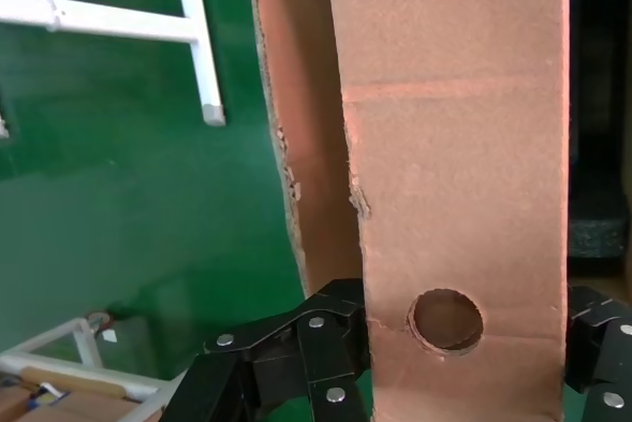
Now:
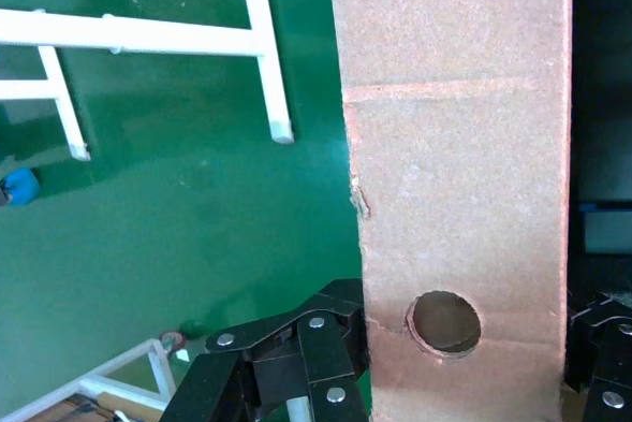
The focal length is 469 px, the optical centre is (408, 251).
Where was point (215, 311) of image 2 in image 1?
[144, 293]
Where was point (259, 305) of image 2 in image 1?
[189, 282]
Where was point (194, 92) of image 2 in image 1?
[125, 74]
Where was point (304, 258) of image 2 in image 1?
[234, 235]
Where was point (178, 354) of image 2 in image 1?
[105, 334]
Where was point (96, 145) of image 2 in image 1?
[14, 122]
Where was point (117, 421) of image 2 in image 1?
[44, 392]
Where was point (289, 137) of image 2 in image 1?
[221, 120]
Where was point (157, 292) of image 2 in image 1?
[82, 272]
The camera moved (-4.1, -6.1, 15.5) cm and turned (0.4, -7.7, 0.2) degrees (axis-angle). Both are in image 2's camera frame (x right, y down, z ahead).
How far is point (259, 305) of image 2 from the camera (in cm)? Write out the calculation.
Same point in image 1: (189, 282)
Lens distortion: small
Without the rotation = (189, 282) rotated by (-0.4, 7.7, -0.2) degrees = (262, 284)
Parallax in y = 284 - 305 = -21 px
Pixels from centre = 284 - 251 = 33 px
Depth = (focal length * move down - pixels from centre * move ahead) / parallax = (469 * (-6.1) - 33 * 15.5) / (-21) = (-2860.9 - 511.5) / (-21) = -3372.4 / (-21) = 160.6 cm
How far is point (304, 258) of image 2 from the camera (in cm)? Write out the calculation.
Same point in image 1: (234, 235)
Lens distortion: small
Without the rotation = (234, 235) rotated by (-0.4, 7.7, -0.2) degrees = (303, 239)
Parallax in y = 239 - 258 = -19 px
Pixels from centre = 239 - 251 = -12 px
Depth = (focal length * move down - pixels from centre * move ahead) / parallax = (469 * (-6.1) - (-12) * 15.5) / (-19) = (-2860.9 - (-186)) / (-19) = -2674.9 / (-19) = 140.8 cm
